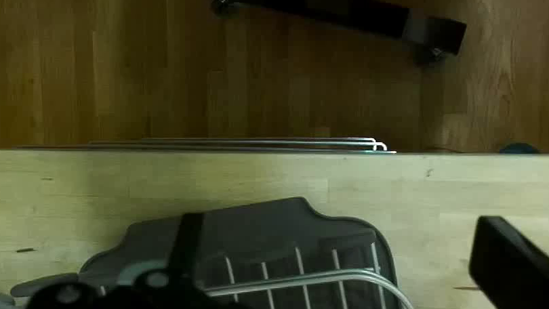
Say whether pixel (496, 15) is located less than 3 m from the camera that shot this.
yes
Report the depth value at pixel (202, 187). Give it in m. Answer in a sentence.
In camera coordinates, pixel (202, 187) has a depth of 0.49 m.
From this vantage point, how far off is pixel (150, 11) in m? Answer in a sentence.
In camera coordinates, pixel (150, 11) has a depth of 1.38 m.
